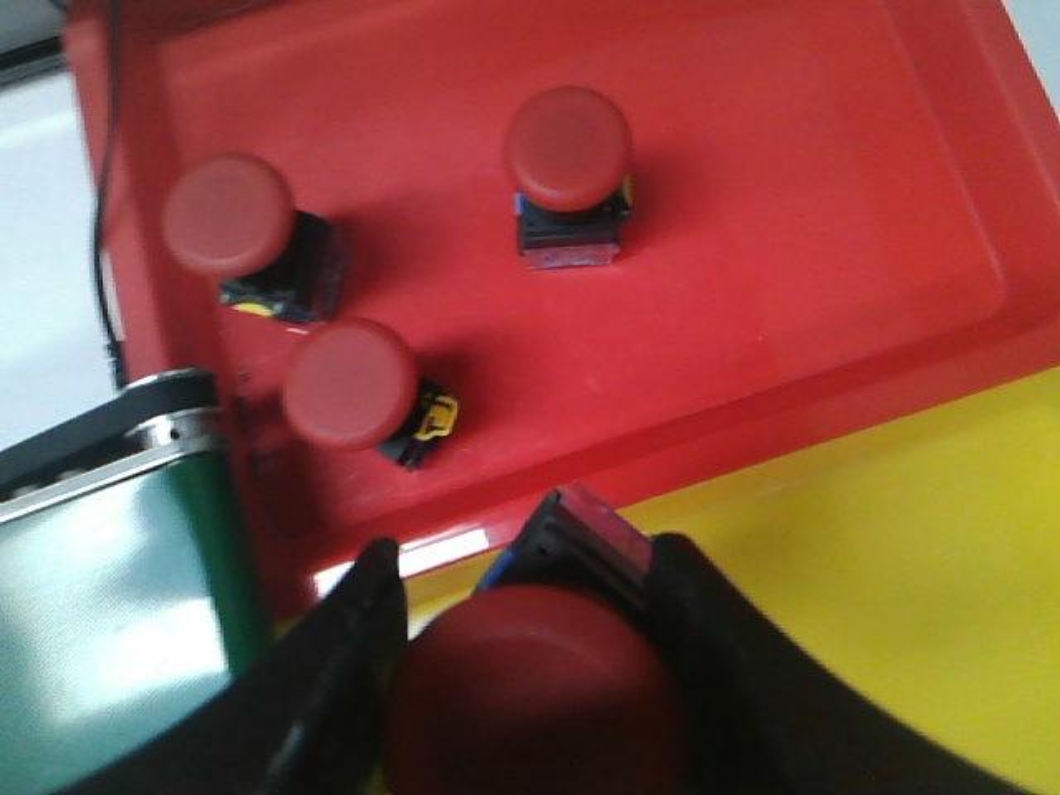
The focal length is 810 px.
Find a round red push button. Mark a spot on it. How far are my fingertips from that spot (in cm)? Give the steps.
Where the fingertips would meet: pixel (545, 602), depth ≈ 11.7 cm
Round red push button: pixel (351, 380), depth ≈ 22.8 cm
Forward = object depth − fingertip depth = 22.8 − 11.7 = 11.1 cm
Right of the fingertips ≈ -5.1 cm
Down from the fingertips ≈ -3.1 cm
Distance = √(forward² + right² + down²) = √(11.1² + (-5.1)² + (-3.1)²) = 12.6 cm
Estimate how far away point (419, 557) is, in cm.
26.0
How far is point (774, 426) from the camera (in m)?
0.267
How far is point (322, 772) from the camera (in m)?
0.071
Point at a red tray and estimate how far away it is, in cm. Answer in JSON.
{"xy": [837, 265], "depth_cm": 30.9}
